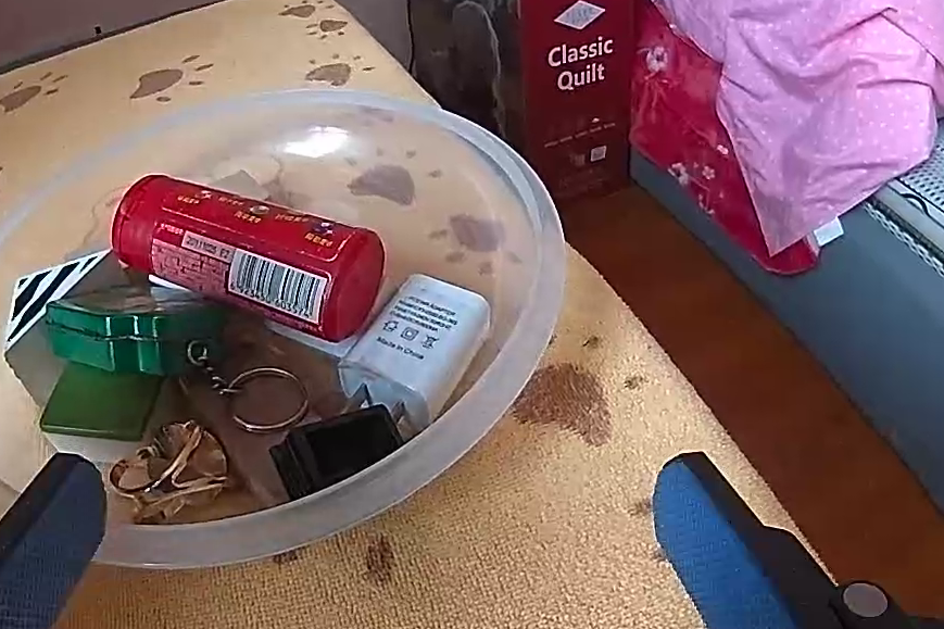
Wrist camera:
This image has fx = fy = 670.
- For a narrow frame that holds only half the photo, left or right, which half should go in so the gold trinket is included?
a) left
b) right
- a
- If you packed items into a bag while scanning the picture left to right, would the white adapter go in after the gold trinket?
a) no
b) yes
- b
